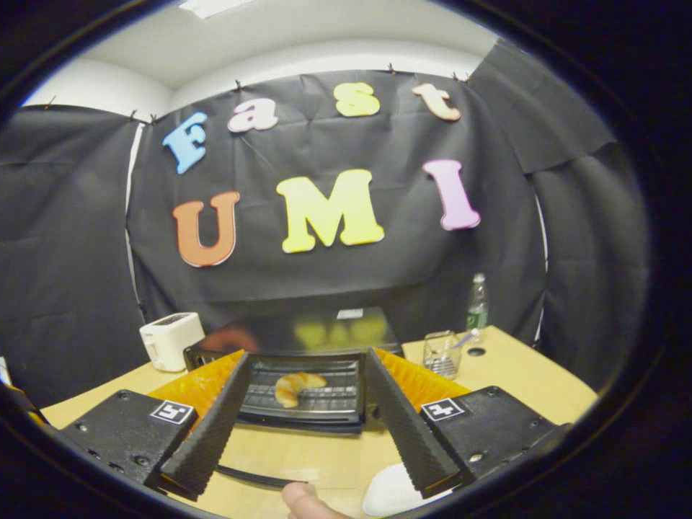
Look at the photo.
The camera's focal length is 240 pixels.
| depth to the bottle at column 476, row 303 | 21.7 inches |
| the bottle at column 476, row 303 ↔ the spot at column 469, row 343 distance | 5.5 inches |
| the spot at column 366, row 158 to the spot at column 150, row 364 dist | 45.7 inches |
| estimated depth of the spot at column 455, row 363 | 16.8 inches |
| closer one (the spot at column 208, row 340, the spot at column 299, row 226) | the spot at column 208, row 340 |
